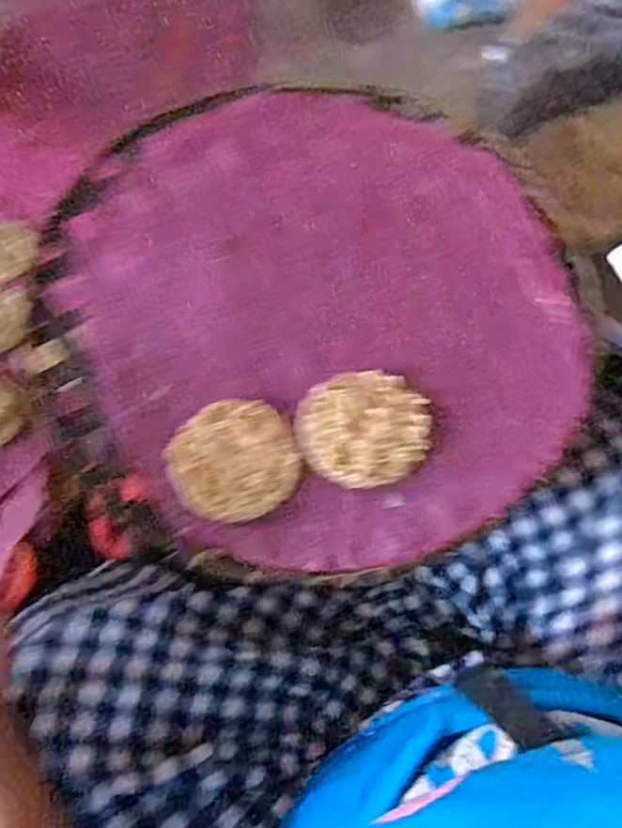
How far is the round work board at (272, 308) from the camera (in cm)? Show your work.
Edge pixels: (45, 308), (579, 308)
Actual size ≈ 37.3 cm
Apparent size = 579 − 45 = 534 px
Focal length ≈ 620 px
Depth = focal length × actual size ÷ apparent size = 620 × 37.3 ÷ 534 = 43.3 cm
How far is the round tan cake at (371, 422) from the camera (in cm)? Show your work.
Edge pixels: (293, 426), (432, 426)
Actual size ≈ 8.9 cm
Apparent size = 432 − 293 = 139 px
Depth = focal length × actual size ÷ apparent size = 620 × 8.9 ÷ 139 = 39.7 cm
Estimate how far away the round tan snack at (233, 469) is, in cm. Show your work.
Edge pixels: (164, 461), (303, 461)
Actual size ≈ 8.7 cm
Apparent size = 303 − 164 = 139 px
Depth = focal length × actual size ÷ apparent size = 620 × 8.7 ÷ 139 = 38.8 cm
